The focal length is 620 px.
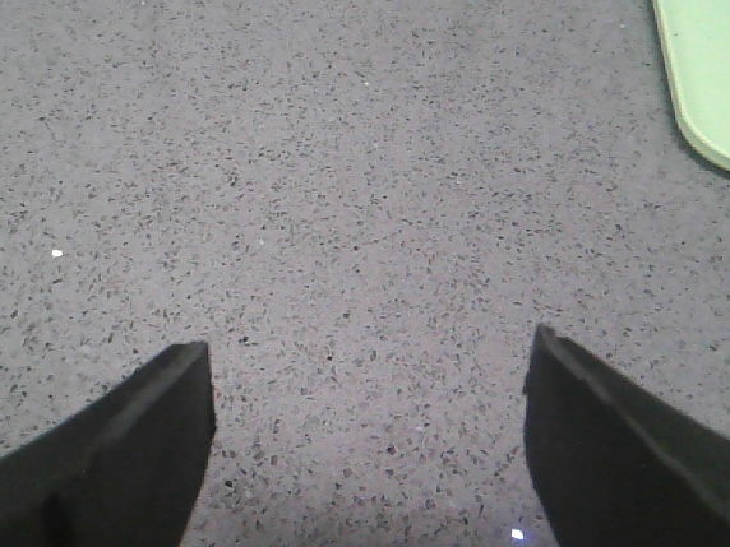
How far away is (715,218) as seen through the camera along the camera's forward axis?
0.968 feet

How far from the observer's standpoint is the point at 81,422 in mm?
84

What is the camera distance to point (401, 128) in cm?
30.8

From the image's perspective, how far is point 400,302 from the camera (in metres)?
0.254

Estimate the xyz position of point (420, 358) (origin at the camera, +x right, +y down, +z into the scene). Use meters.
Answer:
(0.021, 0.033, 0.241)

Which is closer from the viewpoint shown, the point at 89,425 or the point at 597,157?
the point at 89,425

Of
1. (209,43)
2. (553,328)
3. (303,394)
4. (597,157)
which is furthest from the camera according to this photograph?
(209,43)

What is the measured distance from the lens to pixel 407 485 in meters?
0.216

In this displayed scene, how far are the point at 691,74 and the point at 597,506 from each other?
0.337 m

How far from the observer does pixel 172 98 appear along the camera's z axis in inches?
12.01

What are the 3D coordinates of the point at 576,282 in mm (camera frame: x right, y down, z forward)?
(90, 4, 267)

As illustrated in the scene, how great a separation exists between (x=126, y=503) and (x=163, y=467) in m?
0.011

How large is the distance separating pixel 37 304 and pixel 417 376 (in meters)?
0.146

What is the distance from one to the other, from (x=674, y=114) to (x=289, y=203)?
0.215 m

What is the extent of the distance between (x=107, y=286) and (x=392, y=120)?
154 millimetres

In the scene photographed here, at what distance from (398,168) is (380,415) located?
0.120 metres

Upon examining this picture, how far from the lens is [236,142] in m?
0.293

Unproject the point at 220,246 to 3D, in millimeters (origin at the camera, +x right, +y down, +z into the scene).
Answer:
(-60, -11, 261)

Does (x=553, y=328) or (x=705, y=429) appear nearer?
(x=705, y=429)

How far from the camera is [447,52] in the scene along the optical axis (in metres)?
0.345

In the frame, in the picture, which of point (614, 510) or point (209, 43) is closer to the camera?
point (614, 510)

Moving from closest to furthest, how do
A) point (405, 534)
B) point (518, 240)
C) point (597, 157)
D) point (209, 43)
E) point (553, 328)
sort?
point (405, 534) → point (553, 328) → point (518, 240) → point (597, 157) → point (209, 43)

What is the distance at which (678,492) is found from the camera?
2.87 inches
